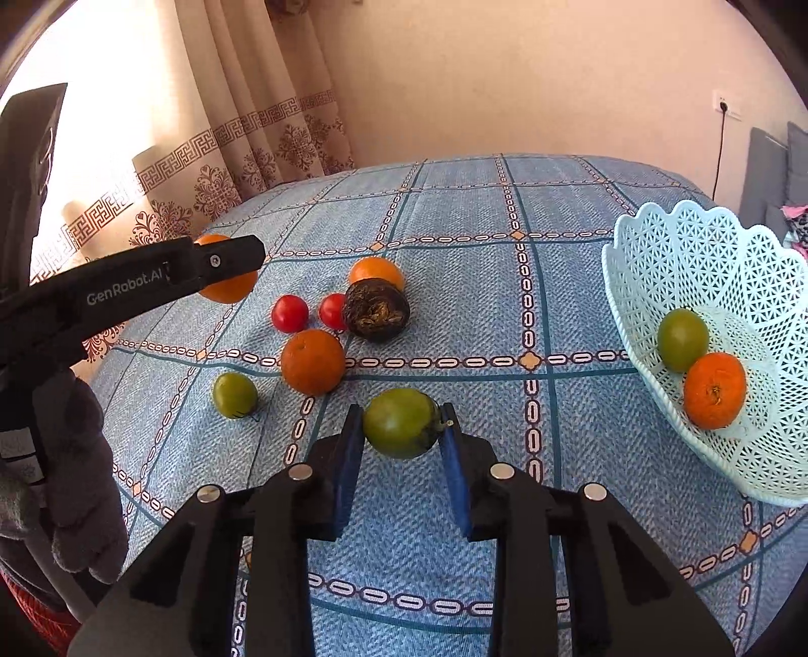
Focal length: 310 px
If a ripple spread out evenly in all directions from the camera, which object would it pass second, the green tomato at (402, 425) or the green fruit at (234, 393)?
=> The green fruit
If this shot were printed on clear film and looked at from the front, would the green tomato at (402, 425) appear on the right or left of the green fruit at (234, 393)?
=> Right
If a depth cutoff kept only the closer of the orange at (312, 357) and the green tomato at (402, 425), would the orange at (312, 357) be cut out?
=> Yes
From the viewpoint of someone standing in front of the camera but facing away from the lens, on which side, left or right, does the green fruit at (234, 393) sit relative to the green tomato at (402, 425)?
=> Left
